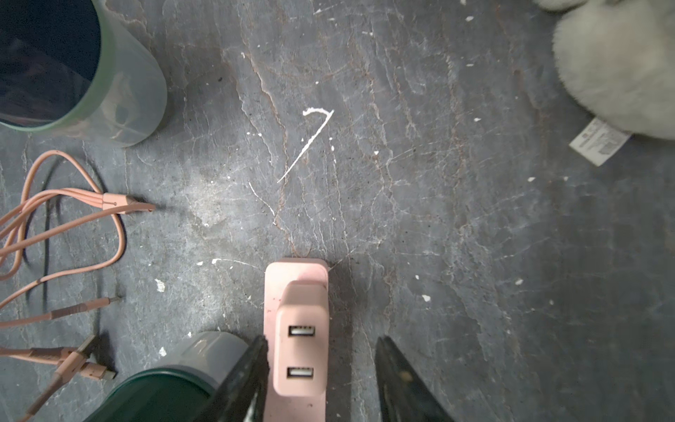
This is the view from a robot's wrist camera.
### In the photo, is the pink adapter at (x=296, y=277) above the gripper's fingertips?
yes

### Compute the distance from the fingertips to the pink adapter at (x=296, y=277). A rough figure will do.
64 mm

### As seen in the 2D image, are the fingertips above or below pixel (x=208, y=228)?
below

